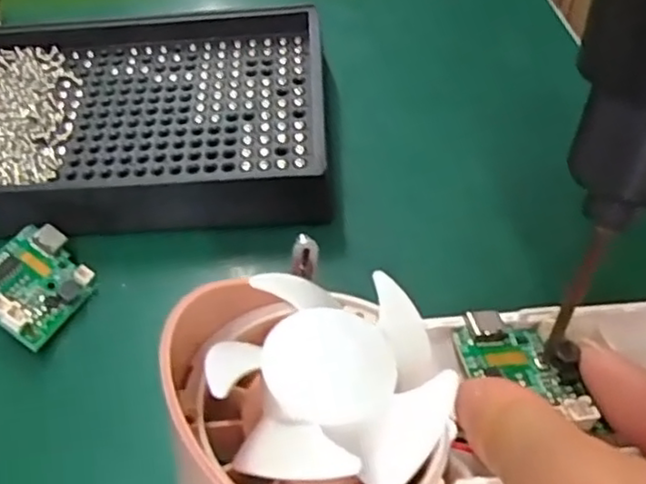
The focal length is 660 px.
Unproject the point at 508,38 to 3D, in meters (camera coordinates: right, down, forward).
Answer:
(0.075, -0.082, 0.269)

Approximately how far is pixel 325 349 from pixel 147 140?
0.405ft

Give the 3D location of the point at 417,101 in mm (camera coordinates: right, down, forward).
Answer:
(36, -54, 253)

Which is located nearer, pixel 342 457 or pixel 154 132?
pixel 342 457

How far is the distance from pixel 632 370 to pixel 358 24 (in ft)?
0.63

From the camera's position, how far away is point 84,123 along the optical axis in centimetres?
23.1

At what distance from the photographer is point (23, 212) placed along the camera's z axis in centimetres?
20.8

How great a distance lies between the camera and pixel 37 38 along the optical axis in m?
0.25

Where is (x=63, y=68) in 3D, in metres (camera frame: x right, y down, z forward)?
(-0.101, -0.067, 0.249)

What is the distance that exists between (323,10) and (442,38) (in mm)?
56

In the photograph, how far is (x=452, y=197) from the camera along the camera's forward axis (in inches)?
8.79

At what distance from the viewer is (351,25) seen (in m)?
0.28

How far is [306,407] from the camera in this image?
0.12 meters

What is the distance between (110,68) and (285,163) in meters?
0.09

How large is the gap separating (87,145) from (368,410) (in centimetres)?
14.9

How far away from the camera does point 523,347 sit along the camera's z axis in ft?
0.53

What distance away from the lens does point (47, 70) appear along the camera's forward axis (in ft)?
0.81

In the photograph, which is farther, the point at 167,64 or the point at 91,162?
the point at 167,64

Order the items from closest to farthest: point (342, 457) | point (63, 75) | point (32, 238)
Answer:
point (342, 457) < point (32, 238) < point (63, 75)

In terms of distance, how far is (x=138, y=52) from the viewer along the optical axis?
10.01 inches

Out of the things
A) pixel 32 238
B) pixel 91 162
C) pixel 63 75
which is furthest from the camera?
pixel 63 75

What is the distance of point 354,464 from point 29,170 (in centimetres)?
15.7

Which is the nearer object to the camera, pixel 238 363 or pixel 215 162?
pixel 238 363
